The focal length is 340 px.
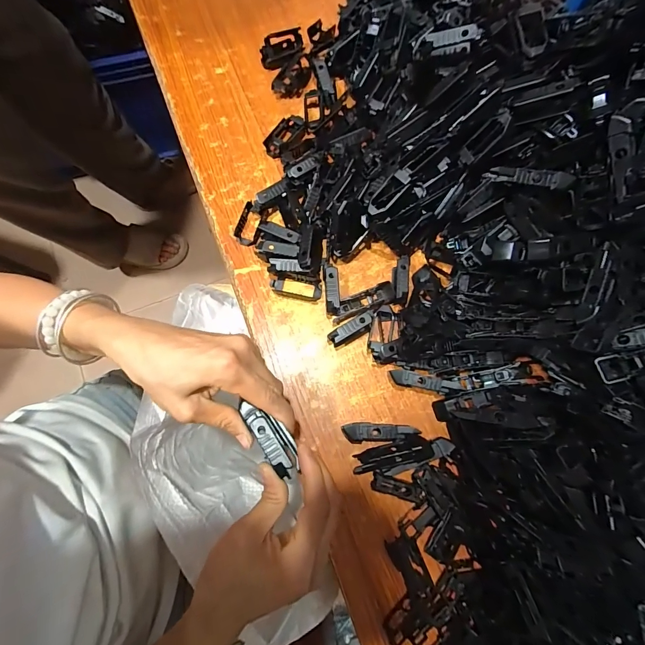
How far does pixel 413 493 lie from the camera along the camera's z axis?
0.934 feet

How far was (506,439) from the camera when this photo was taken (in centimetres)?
28.4

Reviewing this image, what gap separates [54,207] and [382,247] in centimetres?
63.6

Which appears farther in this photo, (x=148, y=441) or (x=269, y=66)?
(x=269, y=66)

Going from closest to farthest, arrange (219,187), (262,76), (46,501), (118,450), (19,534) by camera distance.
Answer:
(19,534)
(46,501)
(118,450)
(219,187)
(262,76)

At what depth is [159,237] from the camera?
954 mm

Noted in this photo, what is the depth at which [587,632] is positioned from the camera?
22.0cm

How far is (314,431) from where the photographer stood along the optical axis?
316mm

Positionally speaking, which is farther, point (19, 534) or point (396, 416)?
point (396, 416)

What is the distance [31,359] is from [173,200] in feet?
1.947

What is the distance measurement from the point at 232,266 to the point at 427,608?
0.345 metres

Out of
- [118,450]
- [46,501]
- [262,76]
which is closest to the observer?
[46,501]

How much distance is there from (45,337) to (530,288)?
39.3 cm

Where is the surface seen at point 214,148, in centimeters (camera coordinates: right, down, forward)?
(-12.3, -19.7, 38.8)

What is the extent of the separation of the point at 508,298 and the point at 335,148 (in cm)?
22.2

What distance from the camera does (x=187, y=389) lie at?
0.742 feet

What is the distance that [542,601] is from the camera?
0.232m

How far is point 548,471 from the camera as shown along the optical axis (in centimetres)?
26.8

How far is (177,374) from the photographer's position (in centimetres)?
22.5

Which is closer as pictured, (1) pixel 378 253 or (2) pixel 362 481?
(2) pixel 362 481

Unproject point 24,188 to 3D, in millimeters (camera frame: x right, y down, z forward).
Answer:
(-475, -214, 545)

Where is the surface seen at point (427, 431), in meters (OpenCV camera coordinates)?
(0.097, 0.101, 0.317)

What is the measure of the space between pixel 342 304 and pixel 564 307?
0.193m
